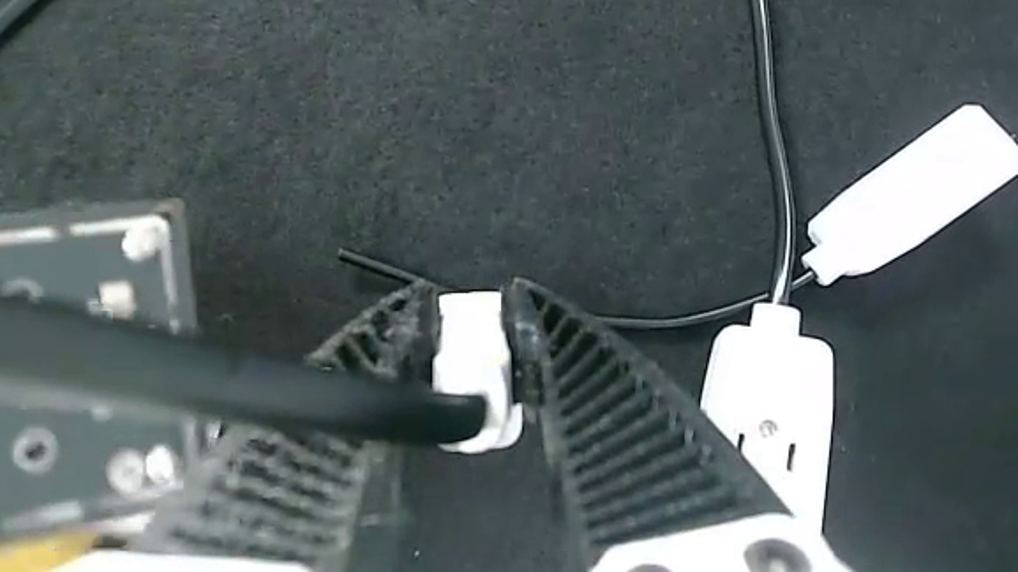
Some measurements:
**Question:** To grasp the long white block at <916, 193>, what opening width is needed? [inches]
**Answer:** roughly 0.8 inches

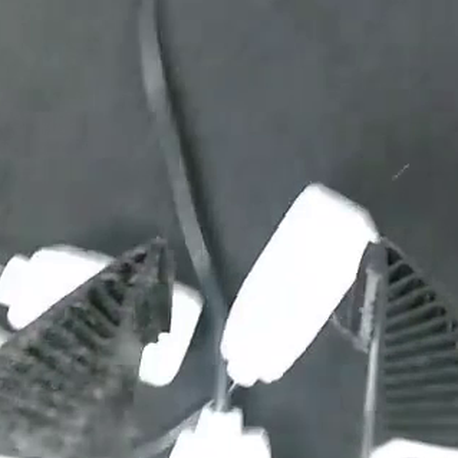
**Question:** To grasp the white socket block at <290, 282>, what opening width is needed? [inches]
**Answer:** roughly 0.9 inches

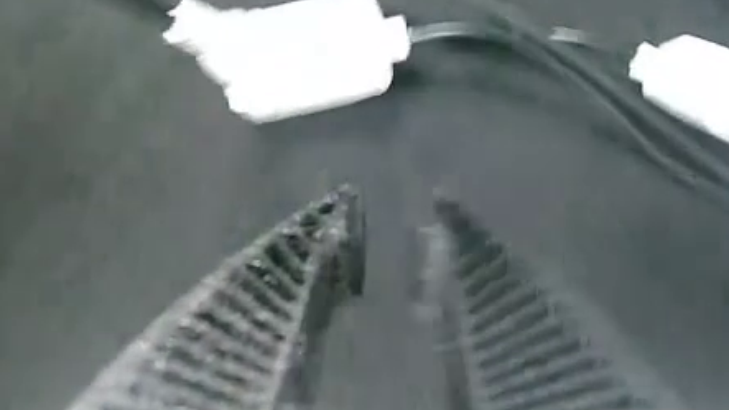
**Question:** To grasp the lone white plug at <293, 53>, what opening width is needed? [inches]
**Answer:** roughly 1.5 inches

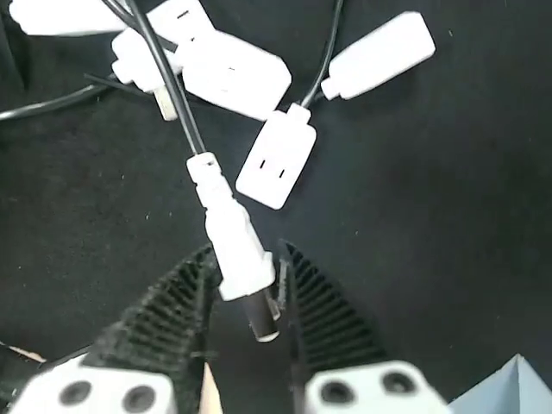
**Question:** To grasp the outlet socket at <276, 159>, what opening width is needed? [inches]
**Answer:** roughly 1.2 inches

